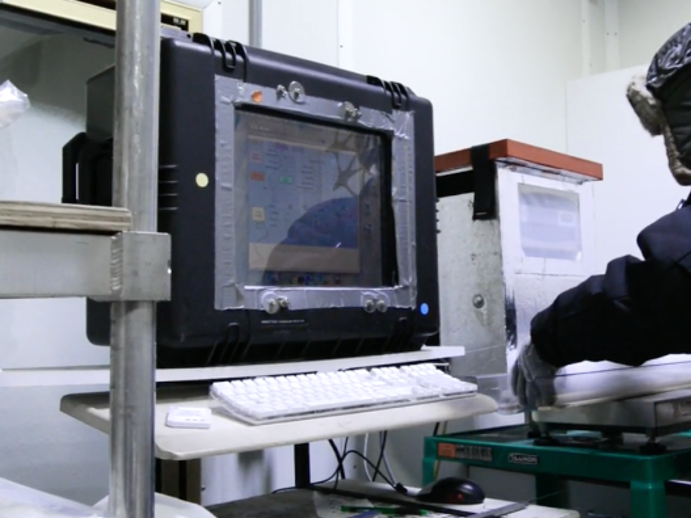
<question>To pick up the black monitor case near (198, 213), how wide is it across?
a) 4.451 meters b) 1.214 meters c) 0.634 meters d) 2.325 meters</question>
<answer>c</answer>
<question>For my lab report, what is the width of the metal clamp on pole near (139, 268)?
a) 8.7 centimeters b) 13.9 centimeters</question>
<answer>a</answer>
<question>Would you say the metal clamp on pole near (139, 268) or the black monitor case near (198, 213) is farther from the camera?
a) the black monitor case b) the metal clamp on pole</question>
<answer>a</answer>
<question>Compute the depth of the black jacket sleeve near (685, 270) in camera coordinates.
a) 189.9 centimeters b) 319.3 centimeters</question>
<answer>a</answer>
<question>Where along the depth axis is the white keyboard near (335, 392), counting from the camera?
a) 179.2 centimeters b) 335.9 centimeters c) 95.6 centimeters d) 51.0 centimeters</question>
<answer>a</answer>
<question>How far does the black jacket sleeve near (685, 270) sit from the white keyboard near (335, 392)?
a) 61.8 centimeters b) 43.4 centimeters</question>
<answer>a</answer>
